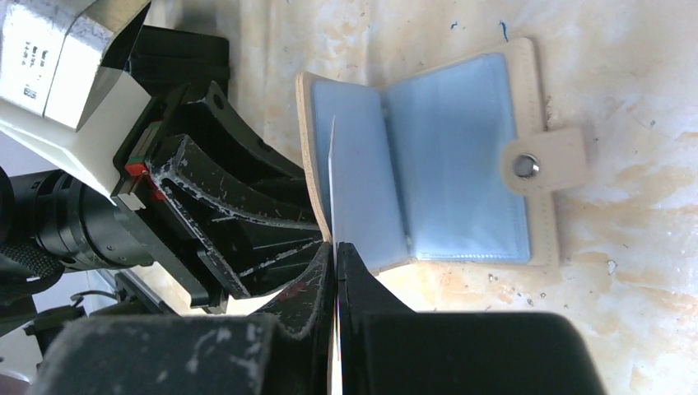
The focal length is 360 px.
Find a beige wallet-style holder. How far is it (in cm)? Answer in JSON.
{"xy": [437, 164], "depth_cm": 17.9}
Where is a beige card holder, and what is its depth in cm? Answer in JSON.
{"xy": [551, 148], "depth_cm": 15.3}
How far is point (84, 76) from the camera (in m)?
0.111
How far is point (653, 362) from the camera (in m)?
0.146
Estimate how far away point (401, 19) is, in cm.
18.7
